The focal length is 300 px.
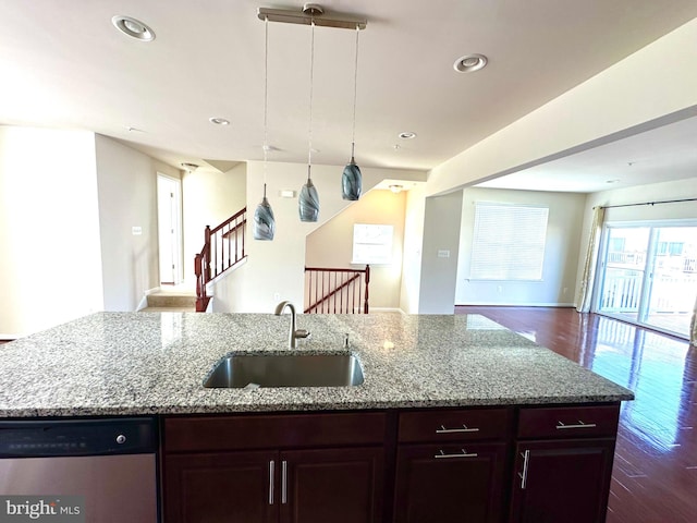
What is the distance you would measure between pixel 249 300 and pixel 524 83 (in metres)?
4.42

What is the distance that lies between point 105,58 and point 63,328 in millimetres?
1714

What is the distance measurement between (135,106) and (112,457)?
288 cm

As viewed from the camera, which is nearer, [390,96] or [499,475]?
[499,475]

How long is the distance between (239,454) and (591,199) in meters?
8.43

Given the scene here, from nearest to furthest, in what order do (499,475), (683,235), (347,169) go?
(499,475), (347,169), (683,235)

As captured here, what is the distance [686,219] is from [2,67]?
8.56 metres

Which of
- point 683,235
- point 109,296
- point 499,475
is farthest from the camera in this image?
point 683,235

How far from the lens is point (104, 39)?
1768 mm

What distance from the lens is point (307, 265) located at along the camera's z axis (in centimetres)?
632

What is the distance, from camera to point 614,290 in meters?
6.46

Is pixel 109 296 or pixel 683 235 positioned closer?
pixel 109 296

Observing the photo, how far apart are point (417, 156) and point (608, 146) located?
2.08 m

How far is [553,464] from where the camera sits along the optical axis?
50.5 inches

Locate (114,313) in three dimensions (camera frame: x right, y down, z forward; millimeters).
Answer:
(-1641, 363, 2141)

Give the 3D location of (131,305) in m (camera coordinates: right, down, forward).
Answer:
(-3.10, 0.63, 4.36)

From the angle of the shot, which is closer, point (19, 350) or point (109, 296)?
point (19, 350)

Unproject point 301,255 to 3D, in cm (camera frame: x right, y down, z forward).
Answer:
(-78, -10, 500)

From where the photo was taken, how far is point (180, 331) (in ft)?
5.99

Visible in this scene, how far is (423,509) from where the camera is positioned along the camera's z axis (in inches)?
49.1

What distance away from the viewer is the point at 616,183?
5.63m

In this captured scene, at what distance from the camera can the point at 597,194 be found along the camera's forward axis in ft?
22.0

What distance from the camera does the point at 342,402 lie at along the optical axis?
1.14 metres
